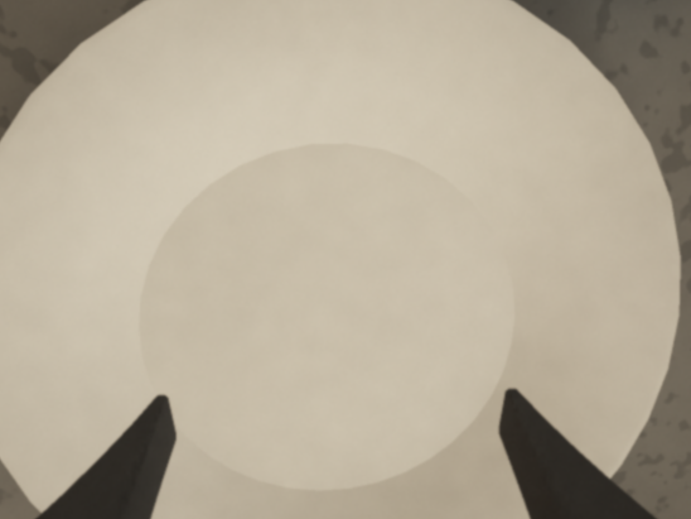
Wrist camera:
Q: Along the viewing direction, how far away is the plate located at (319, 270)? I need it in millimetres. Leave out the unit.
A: 198
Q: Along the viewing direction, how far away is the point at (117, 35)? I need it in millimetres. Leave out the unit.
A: 153
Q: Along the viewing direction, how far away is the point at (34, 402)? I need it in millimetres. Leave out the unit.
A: 187
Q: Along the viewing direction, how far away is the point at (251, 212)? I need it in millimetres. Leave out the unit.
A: 189
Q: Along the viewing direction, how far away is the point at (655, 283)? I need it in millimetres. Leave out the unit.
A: 195
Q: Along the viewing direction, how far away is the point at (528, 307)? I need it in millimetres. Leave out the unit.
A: 209
